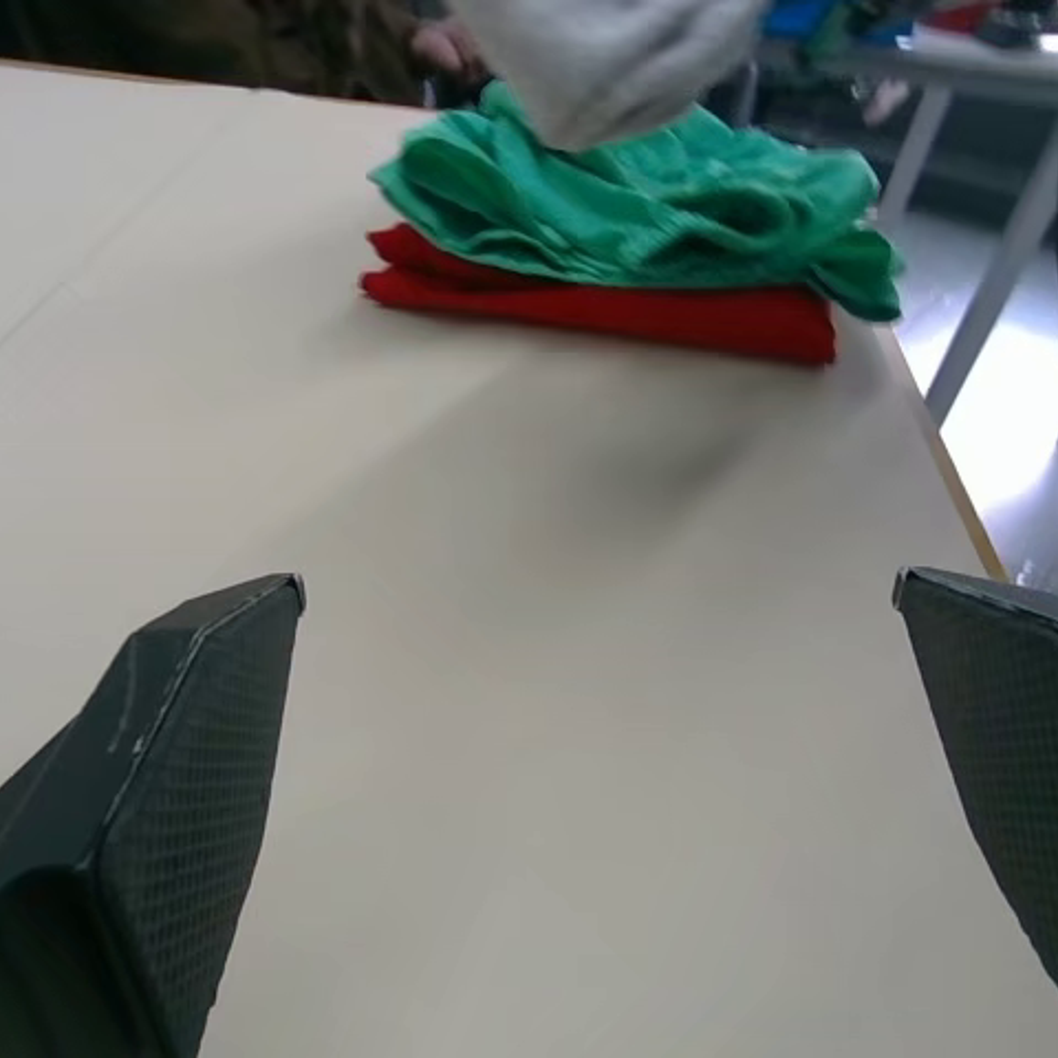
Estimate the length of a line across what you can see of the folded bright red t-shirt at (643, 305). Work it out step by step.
True size ≈ 19.0 cm
Endpoints: (387, 264), (833, 336)
Size in the image = √((833 - 387)² + (336 - 264)²) = 452 px
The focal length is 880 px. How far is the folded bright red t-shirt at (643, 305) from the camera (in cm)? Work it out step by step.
Depth = focal length · true size / size in the image = 880 · 19.0 / 452 = 37.0 cm
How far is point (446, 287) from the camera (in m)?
0.363
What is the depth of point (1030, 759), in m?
0.076
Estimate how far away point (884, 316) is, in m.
0.370
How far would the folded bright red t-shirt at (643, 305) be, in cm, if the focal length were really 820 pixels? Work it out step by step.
Depth = focal length · true size / size in the image = 820 · 19.0 / 452 = 34.5 cm
